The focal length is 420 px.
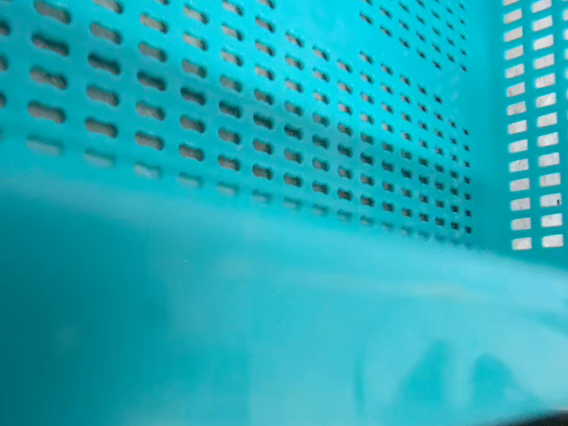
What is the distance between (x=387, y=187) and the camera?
0.714ft

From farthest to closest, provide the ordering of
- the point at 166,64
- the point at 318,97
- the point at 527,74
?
the point at 527,74 > the point at 318,97 > the point at 166,64

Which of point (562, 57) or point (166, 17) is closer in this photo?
point (166, 17)

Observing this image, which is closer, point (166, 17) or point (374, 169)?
point (166, 17)

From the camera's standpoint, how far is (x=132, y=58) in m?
0.132

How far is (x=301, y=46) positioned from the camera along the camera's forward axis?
0.613 ft

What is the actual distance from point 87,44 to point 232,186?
0.199 feet

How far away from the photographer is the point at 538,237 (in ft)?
0.849

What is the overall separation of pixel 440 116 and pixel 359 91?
7.0 cm

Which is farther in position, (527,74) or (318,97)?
(527,74)

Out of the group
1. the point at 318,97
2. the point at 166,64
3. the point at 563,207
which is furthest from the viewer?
the point at 563,207

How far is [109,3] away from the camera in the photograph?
13.2 cm

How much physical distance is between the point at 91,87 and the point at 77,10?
0.065ft

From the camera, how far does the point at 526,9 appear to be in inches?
11.38

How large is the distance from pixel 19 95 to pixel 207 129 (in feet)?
0.192

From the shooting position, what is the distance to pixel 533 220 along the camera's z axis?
0.261m

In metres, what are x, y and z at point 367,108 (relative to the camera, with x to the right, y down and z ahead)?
(0.035, -0.043, 0.211)

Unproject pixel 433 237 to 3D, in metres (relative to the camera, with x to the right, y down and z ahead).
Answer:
(0.075, 0.014, 0.235)

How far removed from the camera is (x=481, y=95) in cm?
28.7

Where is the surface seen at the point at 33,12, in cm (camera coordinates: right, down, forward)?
(-6.8, -5.0, 11.4)

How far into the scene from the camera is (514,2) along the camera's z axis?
0.296m

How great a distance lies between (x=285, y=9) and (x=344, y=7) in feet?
0.124

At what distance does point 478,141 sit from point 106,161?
22.7 cm
